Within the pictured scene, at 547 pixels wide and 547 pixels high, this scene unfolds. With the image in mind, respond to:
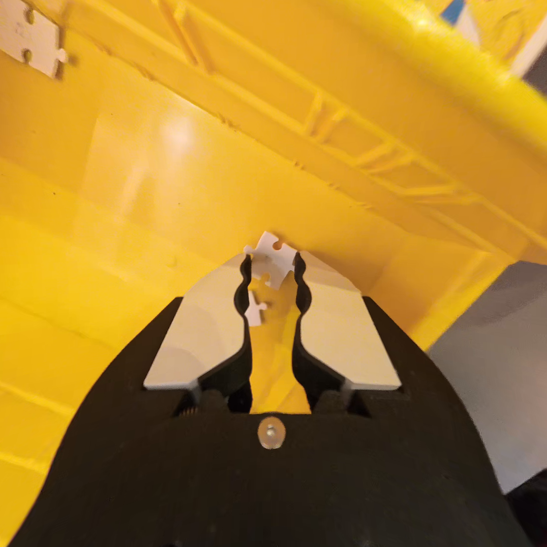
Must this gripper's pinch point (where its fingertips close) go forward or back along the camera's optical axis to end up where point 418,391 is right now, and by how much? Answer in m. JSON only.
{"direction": "back", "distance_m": 0.083}

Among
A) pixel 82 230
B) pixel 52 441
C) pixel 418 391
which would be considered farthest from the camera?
pixel 82 230

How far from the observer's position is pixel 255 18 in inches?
1.91

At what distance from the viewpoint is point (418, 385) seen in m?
0.062

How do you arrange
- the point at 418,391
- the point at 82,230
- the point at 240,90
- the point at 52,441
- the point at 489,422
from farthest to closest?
the point at 489,422, the point at 82,230, the point at 52,441, the point at 240,90, the point at 418,391

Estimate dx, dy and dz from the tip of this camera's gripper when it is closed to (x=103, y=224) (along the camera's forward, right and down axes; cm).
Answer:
(0.6, -11.1, -2.2)

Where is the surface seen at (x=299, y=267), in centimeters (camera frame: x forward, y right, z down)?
(12.2, 1.4, -0.3)

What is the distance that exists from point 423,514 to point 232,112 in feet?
0.462

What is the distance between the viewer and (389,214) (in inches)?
5.15

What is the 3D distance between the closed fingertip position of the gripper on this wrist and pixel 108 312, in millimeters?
131

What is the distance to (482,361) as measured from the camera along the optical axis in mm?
182

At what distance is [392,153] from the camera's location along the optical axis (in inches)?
2.72

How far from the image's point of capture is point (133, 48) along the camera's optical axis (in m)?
0.097

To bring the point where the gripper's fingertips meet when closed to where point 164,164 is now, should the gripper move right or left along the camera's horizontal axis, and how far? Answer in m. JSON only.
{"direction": "left", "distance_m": 0.065}

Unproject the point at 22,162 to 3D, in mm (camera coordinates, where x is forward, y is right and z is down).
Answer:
(138, -151, -66)

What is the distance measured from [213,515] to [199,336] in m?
0.044

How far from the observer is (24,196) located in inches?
5.67

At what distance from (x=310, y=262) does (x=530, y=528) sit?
2.028 metres

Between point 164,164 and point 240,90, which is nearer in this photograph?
point 240,90

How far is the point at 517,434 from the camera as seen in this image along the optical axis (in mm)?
206

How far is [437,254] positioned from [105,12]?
173mm

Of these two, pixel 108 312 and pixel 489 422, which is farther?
pixel 489 422

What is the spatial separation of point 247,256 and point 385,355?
0.078m

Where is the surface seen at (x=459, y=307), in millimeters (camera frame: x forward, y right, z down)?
(109, 89, 16)

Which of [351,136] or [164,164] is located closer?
[351,136]

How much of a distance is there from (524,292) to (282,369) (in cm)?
18.2

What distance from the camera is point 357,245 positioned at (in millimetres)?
149
